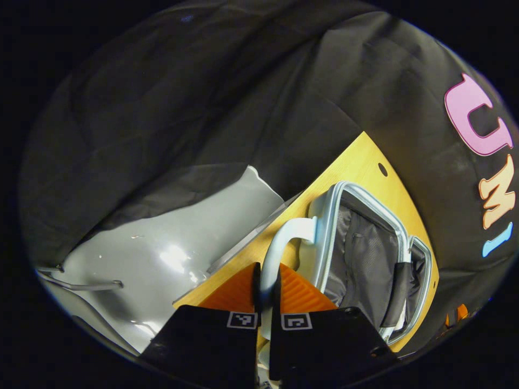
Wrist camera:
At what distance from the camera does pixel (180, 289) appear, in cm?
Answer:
62.2 centimetres
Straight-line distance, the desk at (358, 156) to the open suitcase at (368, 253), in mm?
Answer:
332 millimetres
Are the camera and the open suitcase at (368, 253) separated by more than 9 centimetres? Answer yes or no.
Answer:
yes
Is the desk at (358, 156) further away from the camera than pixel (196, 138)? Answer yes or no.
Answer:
no
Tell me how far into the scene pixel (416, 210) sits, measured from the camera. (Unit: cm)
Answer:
52.6 centimetres
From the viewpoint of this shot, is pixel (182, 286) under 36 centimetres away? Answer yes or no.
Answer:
no
